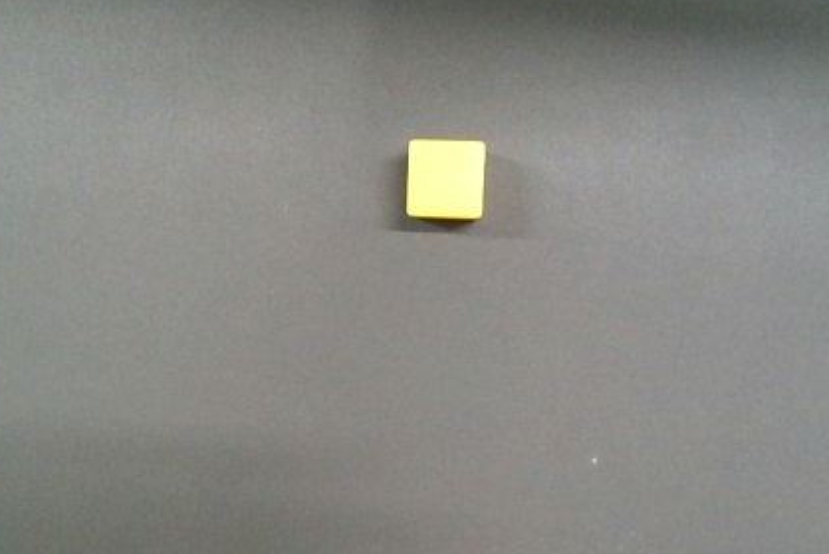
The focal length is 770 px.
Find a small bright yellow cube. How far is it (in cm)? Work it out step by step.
Position in the image: (445, 165)
Endpoints: (446, 139), (446, 219)
Span in the image = 219 - 139 = 80 px
Actual span ~ 5.1 cm
Depth = focal length * actual span / span in the image = 770 * 5.1 / 80 = 49.1 cm
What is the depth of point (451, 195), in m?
0.510
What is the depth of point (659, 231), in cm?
55.6
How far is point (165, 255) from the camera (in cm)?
57.1
